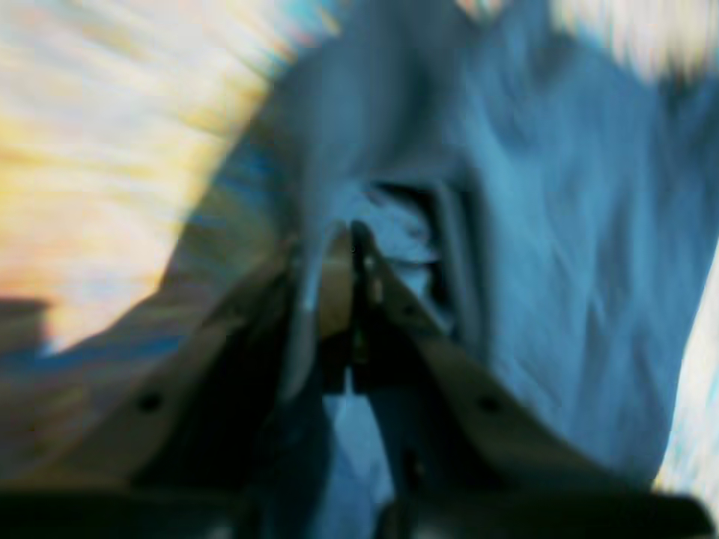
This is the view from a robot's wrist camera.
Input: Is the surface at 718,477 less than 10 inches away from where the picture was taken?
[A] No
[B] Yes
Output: A
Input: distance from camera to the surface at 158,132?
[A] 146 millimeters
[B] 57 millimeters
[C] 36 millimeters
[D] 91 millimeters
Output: A
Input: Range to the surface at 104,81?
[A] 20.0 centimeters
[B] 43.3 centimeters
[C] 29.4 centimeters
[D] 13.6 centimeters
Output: D
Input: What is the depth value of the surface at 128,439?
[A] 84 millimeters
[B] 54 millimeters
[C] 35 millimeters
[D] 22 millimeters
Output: B
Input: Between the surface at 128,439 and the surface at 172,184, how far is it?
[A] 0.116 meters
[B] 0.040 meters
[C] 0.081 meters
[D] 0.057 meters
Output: A
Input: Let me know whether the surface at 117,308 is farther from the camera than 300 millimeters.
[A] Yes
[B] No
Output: B
